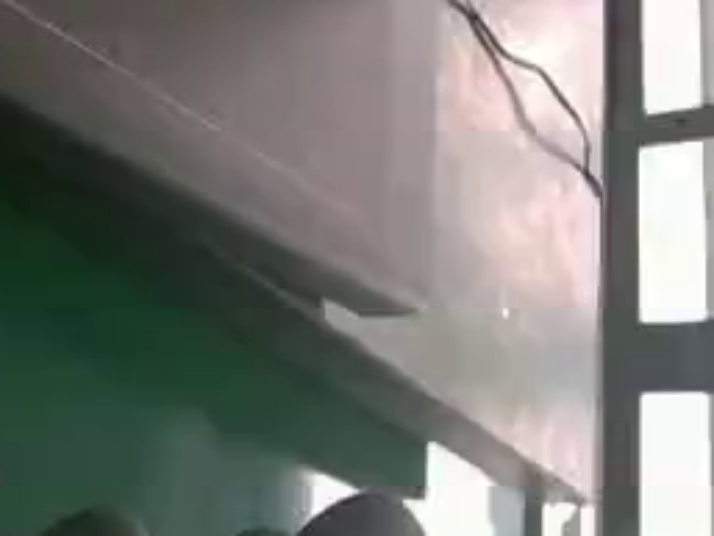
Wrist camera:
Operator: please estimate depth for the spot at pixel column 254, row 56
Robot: 38.5 cm
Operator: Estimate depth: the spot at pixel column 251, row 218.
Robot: 38.3 cm
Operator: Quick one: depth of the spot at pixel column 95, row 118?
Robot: 31.4 cm
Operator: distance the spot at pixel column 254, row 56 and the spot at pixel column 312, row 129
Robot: 4.2 cm
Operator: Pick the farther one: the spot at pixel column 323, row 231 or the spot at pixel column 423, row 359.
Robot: the spot at pixel column 423, row 359
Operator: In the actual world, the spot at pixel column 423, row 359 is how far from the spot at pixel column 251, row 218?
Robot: 19.4 cm
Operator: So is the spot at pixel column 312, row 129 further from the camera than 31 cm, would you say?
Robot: yes
